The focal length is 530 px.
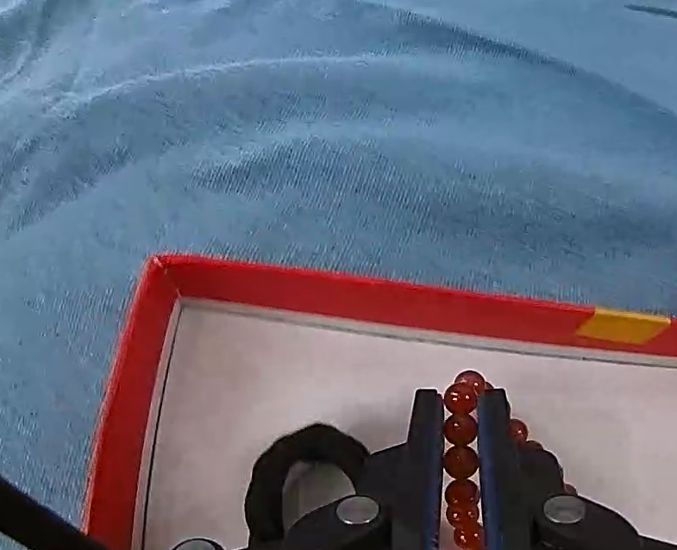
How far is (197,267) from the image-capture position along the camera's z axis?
130 mm

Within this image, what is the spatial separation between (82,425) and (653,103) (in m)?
0.247

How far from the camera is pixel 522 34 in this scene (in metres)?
0.207

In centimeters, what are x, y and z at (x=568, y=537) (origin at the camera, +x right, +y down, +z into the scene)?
(3.0, 3.7, 6.2)

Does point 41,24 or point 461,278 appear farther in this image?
point 41,24

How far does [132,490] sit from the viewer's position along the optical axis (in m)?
0.120

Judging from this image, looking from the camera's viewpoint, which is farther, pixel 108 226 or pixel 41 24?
pixel 41 24

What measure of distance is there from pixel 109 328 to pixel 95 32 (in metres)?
0.138

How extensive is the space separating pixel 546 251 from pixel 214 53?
0.483 feet

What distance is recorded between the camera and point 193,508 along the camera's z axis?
12.3 centimetres

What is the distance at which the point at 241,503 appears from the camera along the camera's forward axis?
0.125 m

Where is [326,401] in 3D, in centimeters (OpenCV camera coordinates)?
(-0.4, 3.3, 13.6)

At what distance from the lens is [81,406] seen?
138mm

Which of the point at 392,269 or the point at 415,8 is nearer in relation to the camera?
the point at 392,269

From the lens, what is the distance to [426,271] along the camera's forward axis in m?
0.159

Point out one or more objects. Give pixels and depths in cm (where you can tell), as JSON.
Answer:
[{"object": "red bead bracelet", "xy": [462, 468]}, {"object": "red-rimmed tray", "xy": [380, 295], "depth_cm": 13.1}, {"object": "small black hair tie", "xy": [294, 468]}]

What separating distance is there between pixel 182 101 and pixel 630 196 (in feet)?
0.555

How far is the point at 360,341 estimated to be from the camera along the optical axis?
0.467 feet
